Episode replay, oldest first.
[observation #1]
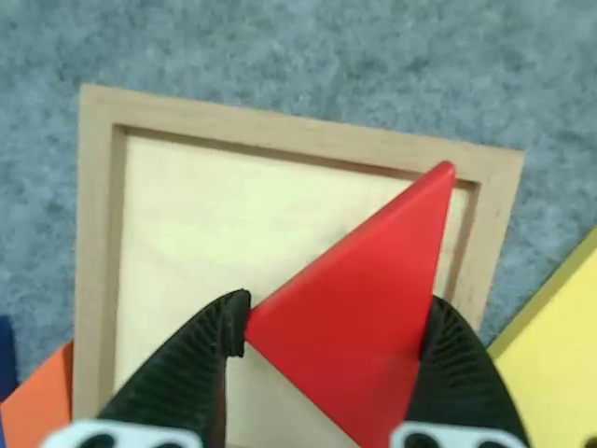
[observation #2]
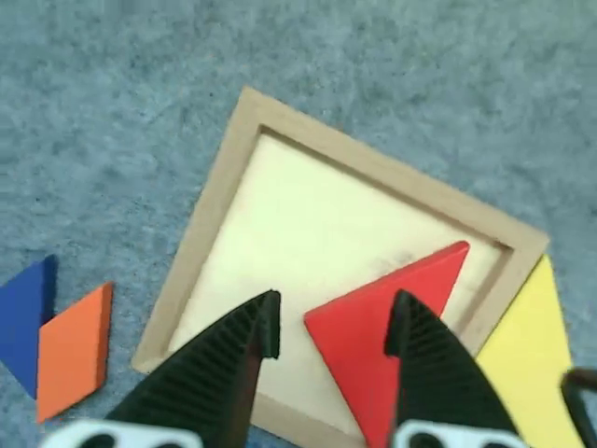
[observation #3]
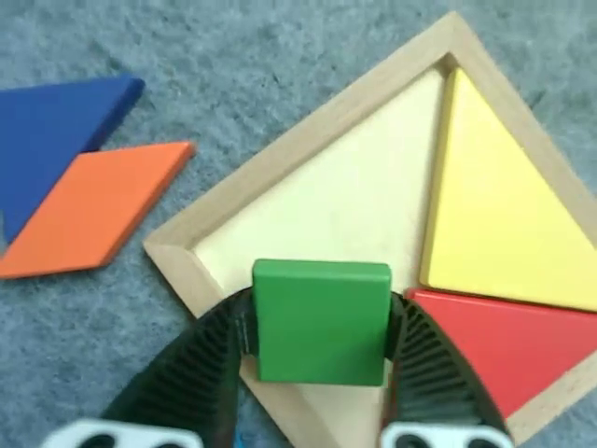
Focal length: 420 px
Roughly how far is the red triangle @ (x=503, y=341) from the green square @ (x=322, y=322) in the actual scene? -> around 5.9 centimetres
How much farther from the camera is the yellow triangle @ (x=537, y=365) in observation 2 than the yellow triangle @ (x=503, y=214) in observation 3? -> 3.2 centimetres
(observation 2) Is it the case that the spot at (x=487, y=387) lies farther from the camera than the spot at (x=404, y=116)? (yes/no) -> no
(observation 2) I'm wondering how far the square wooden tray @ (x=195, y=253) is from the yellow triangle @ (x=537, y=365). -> around 13.9 centimetres
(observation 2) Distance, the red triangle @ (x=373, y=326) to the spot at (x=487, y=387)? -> around 7.7 centimetres
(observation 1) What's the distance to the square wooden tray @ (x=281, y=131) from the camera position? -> around 11.5 centimetres
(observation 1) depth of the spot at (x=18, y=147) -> around 13.4 centimetres
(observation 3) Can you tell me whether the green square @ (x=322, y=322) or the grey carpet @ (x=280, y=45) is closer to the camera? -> the green square
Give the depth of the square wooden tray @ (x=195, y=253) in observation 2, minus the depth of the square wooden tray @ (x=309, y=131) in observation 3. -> 3.2 centimetres
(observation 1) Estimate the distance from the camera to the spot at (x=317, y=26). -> around 11.7 centimetres
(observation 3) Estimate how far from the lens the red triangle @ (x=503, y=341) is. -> around 12.9 centimetres
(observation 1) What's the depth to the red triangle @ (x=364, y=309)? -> around 10.7 centimetres
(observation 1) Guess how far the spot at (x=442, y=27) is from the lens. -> around 11.3 centimetres
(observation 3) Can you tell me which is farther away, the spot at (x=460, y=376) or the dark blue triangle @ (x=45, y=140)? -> the dark blue triangle @ (x=45, y=140)
